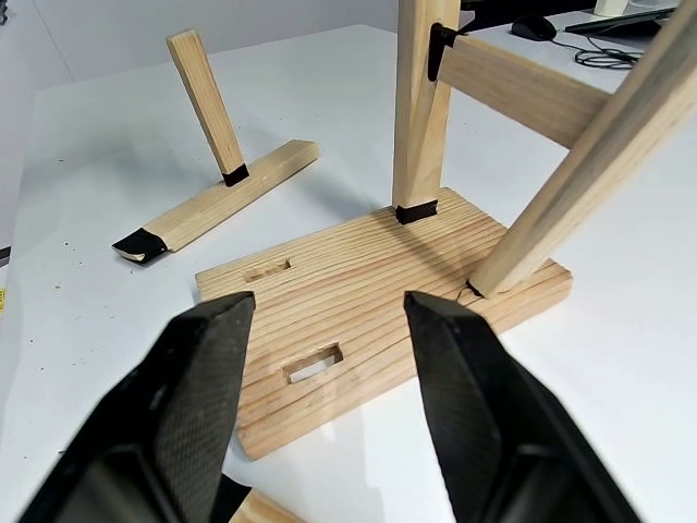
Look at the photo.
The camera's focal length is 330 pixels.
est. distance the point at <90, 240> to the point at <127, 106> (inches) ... 14.1
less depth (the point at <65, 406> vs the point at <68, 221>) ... point at <65, 406>
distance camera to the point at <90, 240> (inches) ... 12.4
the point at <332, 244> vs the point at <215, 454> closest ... point at <215, 454>
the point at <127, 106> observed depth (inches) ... 21.5
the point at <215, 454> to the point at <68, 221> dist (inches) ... 14.7
